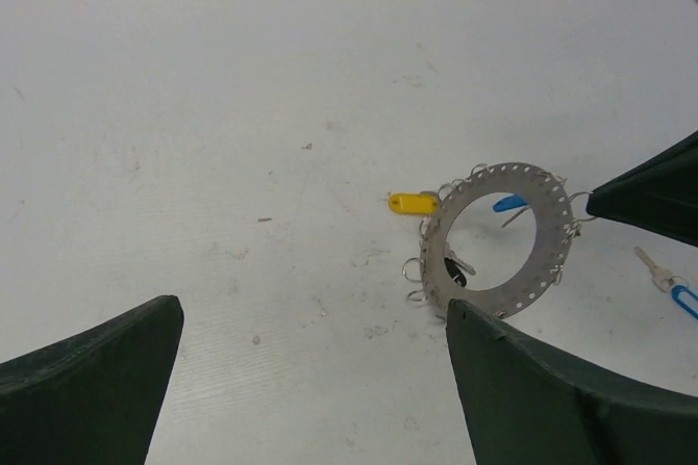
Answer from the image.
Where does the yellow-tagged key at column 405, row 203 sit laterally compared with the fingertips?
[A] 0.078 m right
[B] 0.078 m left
A

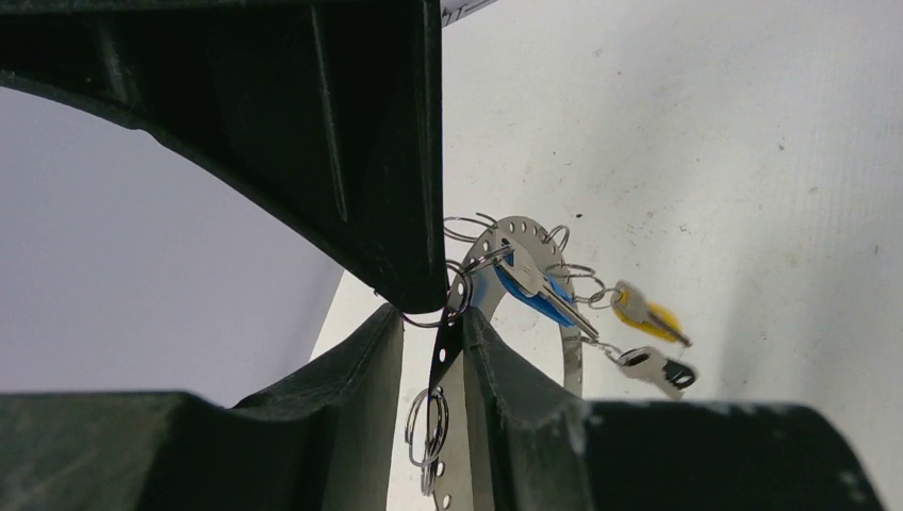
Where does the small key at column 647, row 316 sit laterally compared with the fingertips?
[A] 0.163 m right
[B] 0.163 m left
A

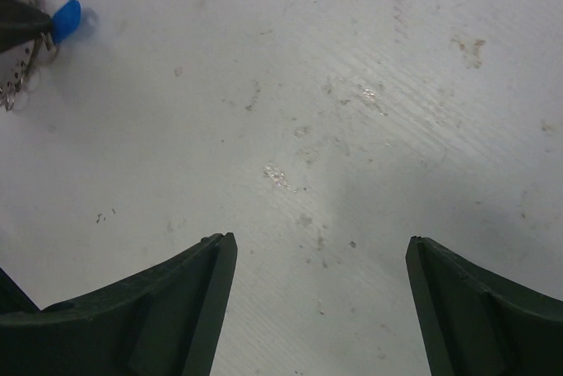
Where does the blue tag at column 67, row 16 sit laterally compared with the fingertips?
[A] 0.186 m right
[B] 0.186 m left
B

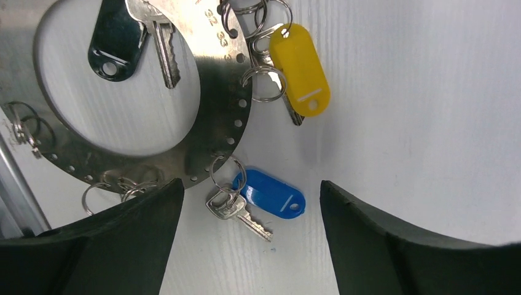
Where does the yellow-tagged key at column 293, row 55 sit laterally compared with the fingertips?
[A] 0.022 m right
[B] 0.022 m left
A

